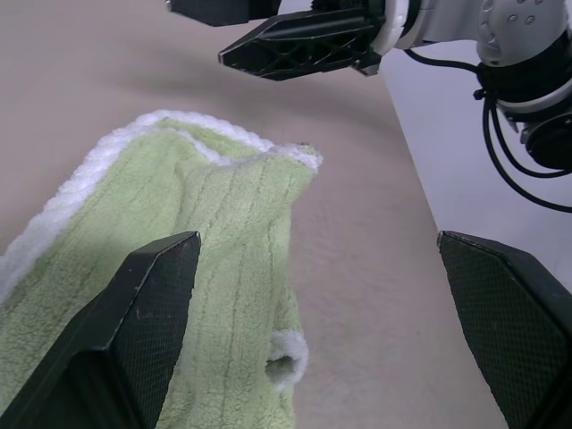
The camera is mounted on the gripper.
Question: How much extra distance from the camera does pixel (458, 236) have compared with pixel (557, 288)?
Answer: 2.7 centimeters.

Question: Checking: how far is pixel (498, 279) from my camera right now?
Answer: 7.2 centimeters.

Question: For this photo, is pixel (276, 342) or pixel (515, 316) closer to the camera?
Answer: Pixel (515, 316).

